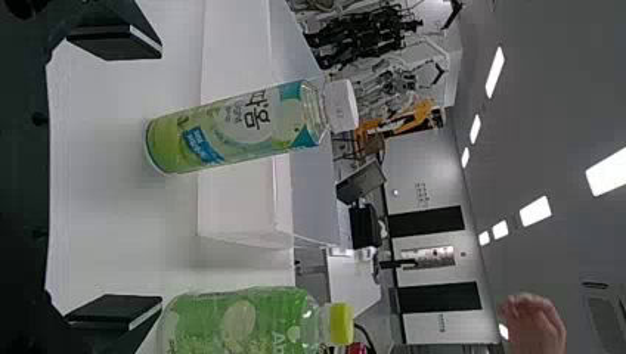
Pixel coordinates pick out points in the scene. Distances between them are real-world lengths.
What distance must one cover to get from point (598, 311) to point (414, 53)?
363.8cm

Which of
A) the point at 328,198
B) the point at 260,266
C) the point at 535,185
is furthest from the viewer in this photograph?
the point at 535,185

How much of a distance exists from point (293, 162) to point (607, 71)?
338.6 cm

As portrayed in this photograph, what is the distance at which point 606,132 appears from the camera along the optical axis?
111.27 inches

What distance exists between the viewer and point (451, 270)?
7427 mm

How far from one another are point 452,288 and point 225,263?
323.22 inches

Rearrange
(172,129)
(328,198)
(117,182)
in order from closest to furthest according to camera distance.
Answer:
(117,182), (172,129), (328,198)

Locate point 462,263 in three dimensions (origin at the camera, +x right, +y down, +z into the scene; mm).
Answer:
(3343, 2032, 7369)

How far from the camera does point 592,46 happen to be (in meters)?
2.834

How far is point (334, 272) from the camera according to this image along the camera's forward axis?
4.027ft

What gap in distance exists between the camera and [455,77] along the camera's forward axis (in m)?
7.041

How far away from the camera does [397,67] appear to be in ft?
13.369

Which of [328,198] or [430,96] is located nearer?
[328,198]

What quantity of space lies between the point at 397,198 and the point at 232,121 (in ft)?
25.041

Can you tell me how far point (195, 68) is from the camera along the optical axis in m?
0.370

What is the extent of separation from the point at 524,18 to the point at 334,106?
16.081 ft

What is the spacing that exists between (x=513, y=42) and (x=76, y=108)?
17.649 ft

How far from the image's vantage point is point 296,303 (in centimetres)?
24.6

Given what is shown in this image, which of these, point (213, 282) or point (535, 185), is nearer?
point (213, 282)

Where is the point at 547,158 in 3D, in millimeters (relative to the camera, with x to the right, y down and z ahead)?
(2853, -212, 3961)

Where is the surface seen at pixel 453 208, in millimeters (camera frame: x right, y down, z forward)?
(3133, 767, 7370)

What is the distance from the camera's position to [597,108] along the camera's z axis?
288.4cm

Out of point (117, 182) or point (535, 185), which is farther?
point (535, 185)
